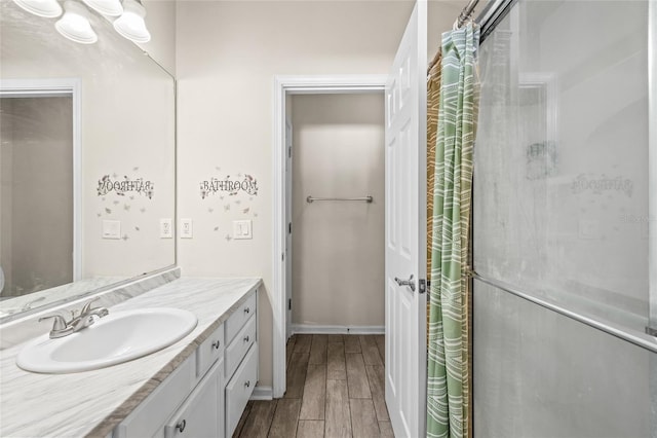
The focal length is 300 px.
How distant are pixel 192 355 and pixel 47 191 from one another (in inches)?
32.7

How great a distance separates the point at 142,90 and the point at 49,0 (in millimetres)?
547

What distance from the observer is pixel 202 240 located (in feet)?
6.55

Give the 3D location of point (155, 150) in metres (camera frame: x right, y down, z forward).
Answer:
(-1.03, -0.41, 1.78)

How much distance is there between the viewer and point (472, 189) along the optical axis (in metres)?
1.38

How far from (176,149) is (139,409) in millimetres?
1642

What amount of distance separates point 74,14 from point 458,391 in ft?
7.08

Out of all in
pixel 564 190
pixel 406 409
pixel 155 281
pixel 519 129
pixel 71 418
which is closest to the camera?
pixel 71 418

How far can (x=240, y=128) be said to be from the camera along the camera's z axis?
6.49 ft

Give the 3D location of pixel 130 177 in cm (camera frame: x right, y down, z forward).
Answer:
(-105, -22, 159)

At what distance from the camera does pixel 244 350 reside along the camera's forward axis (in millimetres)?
1683

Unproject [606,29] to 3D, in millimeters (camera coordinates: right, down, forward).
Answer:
(659, -449, 708)

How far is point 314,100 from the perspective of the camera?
3.08 meters

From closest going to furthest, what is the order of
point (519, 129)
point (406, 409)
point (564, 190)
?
point (564, 190), point (519, 129), point (406, 409)

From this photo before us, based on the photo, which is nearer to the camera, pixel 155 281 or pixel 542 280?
pixel 542 280

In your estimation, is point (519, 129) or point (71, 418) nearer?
point (71, 418)

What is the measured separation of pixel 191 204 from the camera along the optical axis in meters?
2.00

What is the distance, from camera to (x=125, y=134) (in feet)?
5.06

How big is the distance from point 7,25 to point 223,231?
1.29 meters

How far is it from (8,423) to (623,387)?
4.37 feet

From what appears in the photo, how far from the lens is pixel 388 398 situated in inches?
71.2

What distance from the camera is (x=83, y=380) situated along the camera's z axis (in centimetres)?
76

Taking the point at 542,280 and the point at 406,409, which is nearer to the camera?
the point at 542,280
